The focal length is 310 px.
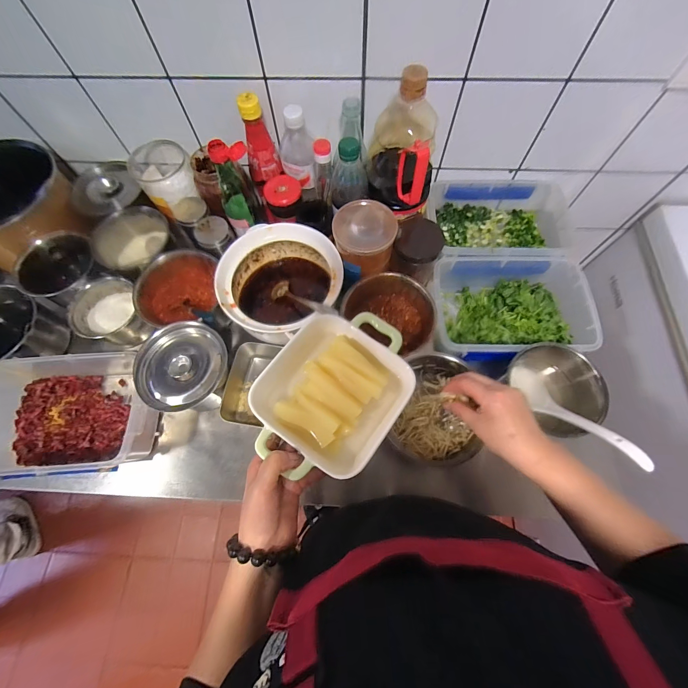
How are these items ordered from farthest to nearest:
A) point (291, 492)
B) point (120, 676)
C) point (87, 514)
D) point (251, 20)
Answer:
point (87, 514) > point (120, 676) > point (251, 20) > point (291, 492)

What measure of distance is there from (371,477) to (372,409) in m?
0.294

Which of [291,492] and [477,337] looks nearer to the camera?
[291,492]

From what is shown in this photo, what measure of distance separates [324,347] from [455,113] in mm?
440

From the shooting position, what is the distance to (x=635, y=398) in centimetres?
65.5

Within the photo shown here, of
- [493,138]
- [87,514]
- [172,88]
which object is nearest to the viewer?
[172,88]

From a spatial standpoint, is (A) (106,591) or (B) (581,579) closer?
(B) (581,579)

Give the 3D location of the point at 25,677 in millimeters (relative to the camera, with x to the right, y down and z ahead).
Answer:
(-889, 930, 878)

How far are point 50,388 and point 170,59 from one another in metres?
0.534

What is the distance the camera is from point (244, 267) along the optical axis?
0.561 m

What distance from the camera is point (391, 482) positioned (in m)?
0.598

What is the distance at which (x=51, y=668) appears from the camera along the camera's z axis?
0.899 metres

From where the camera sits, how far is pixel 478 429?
35.1 cm

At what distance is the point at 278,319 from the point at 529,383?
0.435 m

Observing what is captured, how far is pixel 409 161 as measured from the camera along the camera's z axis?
45.8 cm

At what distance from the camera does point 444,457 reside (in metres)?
0.458

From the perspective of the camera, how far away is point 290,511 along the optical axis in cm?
32.8

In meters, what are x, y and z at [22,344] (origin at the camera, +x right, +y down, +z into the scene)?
(-0.508, 0.000, 0.497)

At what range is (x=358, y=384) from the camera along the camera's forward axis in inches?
14.06

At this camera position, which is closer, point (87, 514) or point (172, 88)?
point (172, 88)

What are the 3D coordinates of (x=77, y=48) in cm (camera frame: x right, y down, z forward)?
(-35.5, -39.3, 41.9)

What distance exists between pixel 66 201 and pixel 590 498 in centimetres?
85.8

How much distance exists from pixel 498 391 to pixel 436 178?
0.447 m
